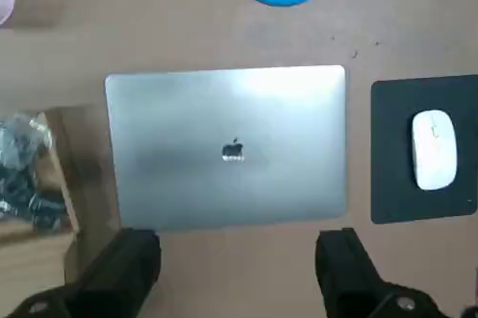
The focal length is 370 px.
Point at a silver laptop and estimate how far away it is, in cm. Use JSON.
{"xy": [222, 147], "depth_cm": 48.9}
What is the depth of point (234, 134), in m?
0.488
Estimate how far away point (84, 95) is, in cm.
46.6
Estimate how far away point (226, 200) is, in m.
0.503
